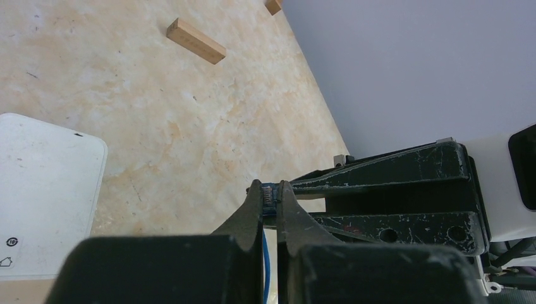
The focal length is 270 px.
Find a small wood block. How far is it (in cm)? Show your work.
Pixel: (183, 33)
Edges: (169, 26), (224, 57)
Size in the image = sqrt((224 - 169)^2 + (57 - 26)^2) = 63 px
Physical size: about 7.7 cm
Distance from the camera = focal length * physical size / size in the image = 270 * 7.7 / 63 = 33.0 cm
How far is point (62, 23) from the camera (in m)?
0.243
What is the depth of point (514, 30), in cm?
49.7
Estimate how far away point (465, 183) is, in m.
0.147
